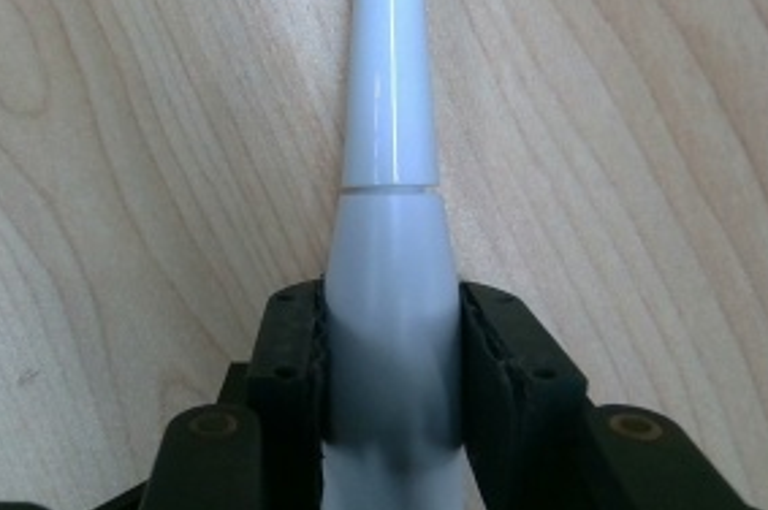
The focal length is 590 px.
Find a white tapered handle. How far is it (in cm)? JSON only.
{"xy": [386, 131], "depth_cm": 8.0}
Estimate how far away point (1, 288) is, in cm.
10.8
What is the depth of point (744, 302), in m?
0.114
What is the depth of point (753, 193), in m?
0.111
